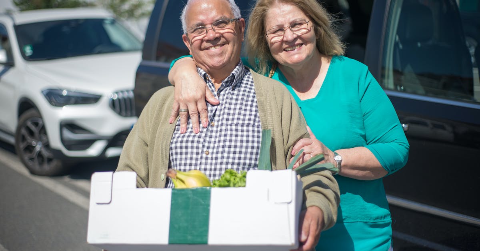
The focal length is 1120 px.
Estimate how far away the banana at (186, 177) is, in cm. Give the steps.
Endpoints: (169, 178), (208, 178)
Actual size ≈ 9.9 cm
Size in pixels = 208 − 169 = 39 px
Depth = focal length × actual size / size in pixels = 1120 × 9.9 / 39 = 284.3 cm
